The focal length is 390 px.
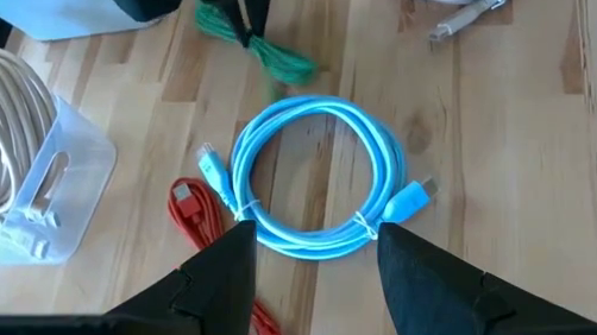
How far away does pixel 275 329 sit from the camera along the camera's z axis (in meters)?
0.266

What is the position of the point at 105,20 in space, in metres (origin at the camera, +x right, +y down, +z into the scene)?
(-0.201, -0.152, 0.394)

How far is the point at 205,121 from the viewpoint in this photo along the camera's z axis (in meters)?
0.349

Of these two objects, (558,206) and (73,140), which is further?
(73,140)

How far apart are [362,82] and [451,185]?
0.112 m

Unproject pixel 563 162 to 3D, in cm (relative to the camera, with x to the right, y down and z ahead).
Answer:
(18.3, -0.4, 27.2)

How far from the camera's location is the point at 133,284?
0.309 meters

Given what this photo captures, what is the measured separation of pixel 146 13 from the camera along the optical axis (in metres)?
0.264

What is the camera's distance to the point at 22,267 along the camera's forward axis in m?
0.338

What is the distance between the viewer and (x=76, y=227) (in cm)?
32.8

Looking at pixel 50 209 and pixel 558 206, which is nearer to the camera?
pixel 558 206

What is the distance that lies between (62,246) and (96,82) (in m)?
0.175

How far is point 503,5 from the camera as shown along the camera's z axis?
0.324 metres

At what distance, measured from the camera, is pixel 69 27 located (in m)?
0.408

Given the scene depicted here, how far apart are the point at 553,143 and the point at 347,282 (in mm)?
176

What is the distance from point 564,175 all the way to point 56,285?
0.410 m

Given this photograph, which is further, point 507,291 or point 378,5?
point 378,5

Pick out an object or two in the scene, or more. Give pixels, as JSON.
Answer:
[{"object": "red cable", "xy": [198, 219]}, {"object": "blue cable coil", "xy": [315, 176]}, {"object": "green cable", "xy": [262, 49]}]
